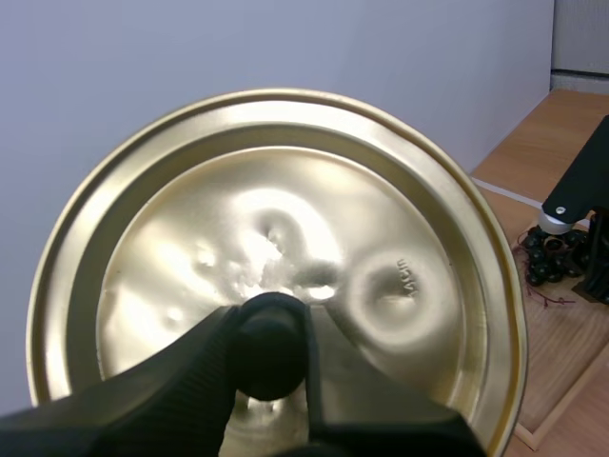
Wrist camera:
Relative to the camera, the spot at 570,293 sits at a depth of 46.1 centimeters.
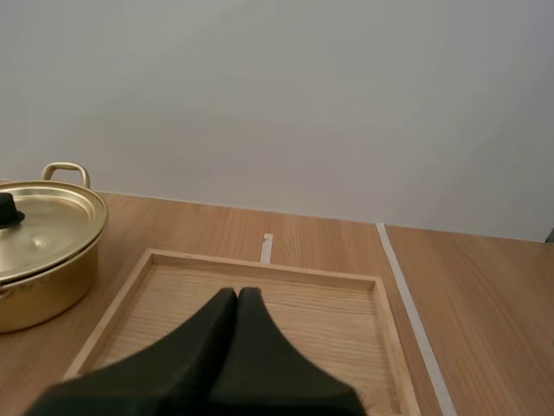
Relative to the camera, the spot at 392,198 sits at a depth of 49.4 centimeters.
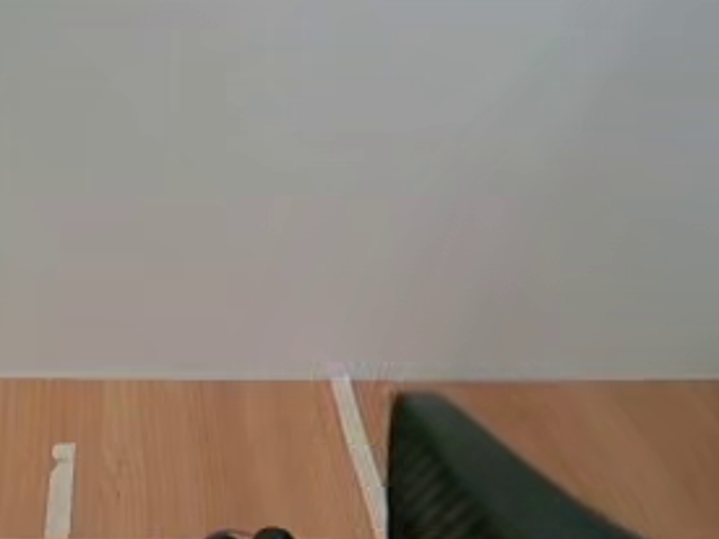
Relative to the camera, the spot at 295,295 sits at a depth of 59.4 centimeters.
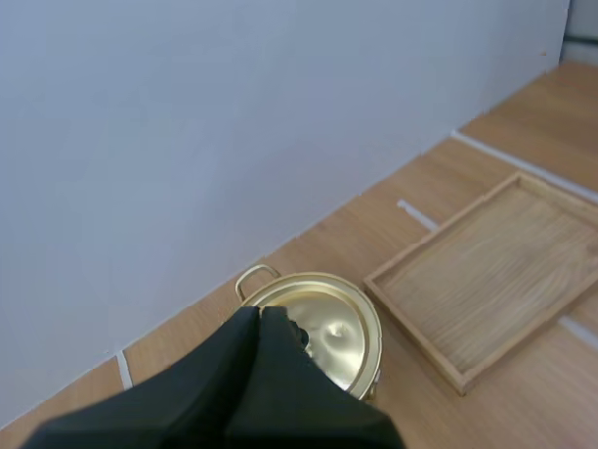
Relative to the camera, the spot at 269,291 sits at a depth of 42.7 centimeters.
